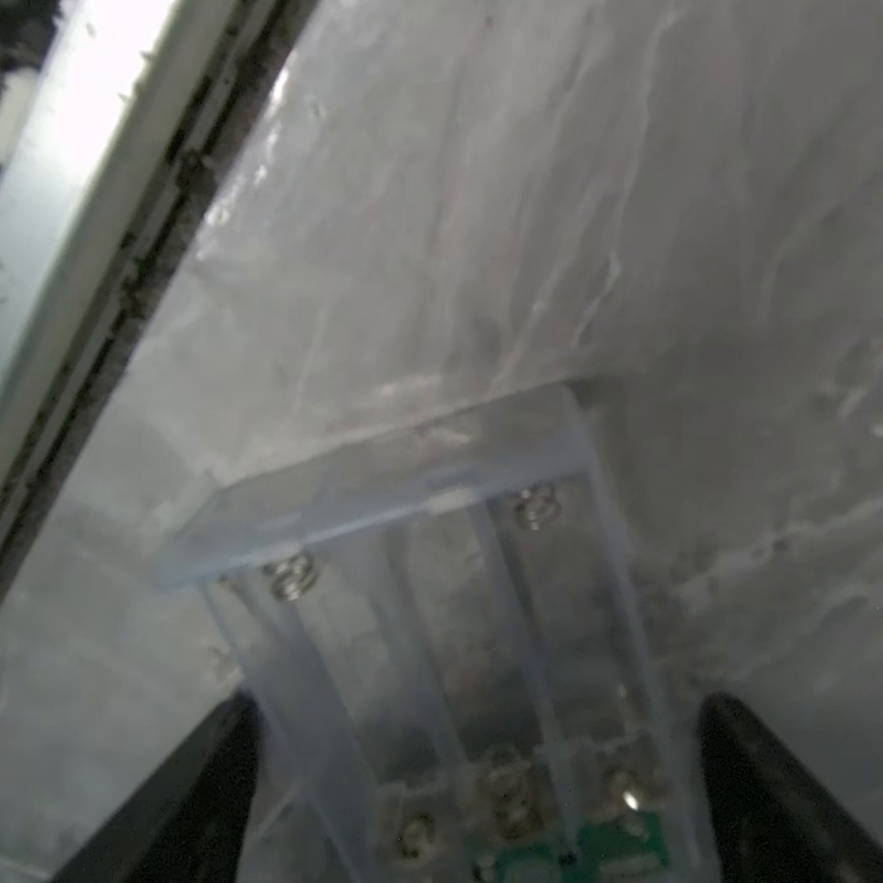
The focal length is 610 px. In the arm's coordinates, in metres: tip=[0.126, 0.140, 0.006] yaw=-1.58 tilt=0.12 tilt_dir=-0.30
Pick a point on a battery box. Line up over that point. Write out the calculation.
Battery box: pixel (412, 571)
Going straight down, the gripper lands at: (466, 733)
Offset right in the picture ≈ -0.007 m
Offset up in the picture ≈ 0.028 m
Picture right, in the arm's axes = (cos(yaw), sin(yaw)) = (cos(-1.58), sin(-1.58)) = (-0.009, -1.000)
Picture up, in the arm's axes = (-sin(yaw), cos(yaw)) = (1.000, -0.009)
Move = offset right × picture right + offset up × picture up = -0.007 × (-0.009, -1.000) + 0.028 × (1.000, -0.009) = (0.028, 0.007) m
New position = tip + move = (0.126, 0.140) + (0.028, 0.007) = (0.154, 0.147) m
Length of the move = √(0.028² + 0.007²) = 0.029 m
Lined up to begin with (within 0.02 m)? 0.029 ≥ 0.02, so no
